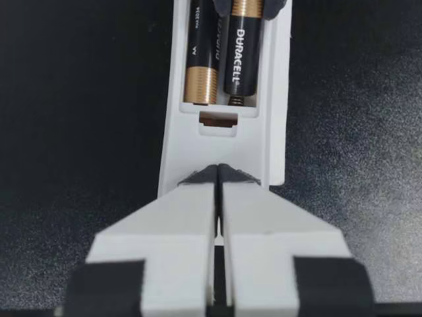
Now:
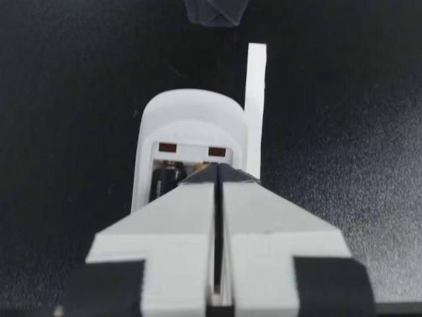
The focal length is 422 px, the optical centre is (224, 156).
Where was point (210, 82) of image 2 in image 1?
out of view
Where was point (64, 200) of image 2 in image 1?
[106, 34]
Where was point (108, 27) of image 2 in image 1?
out of view
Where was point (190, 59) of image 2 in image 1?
out of view
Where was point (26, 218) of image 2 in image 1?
[72, 51]
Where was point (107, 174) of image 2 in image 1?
[145, 9]
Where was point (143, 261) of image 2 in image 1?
on the gripper
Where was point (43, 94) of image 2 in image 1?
out of view
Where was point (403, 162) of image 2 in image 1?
out of view
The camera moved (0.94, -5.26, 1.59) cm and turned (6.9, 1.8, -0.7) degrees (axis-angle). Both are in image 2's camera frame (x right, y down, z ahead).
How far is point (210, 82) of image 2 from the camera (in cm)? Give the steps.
In image 1: out of view, so can't triangulate
Depth by eye ≈ 19.7 cm
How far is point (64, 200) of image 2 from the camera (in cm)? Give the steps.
In image 1: (106, 34)
Lens distortion: small
Without the rotation = (106, 34) rotated by (-6.9, -1.8, 0.7) degrees = (96, 85)
Disparity in y = 85 − 200 = -115 px
Pixels from centre = 85 − 156 = -71 px
Depth = (focal length × move down − pixels from centre × move ahead) / disparity = (422 × (-5.26) − (-71) × 1.59) / (-115) = (-2219.72 − (-112.89)) / (-115) = -2106.83 / (-115) = 18.3 cm
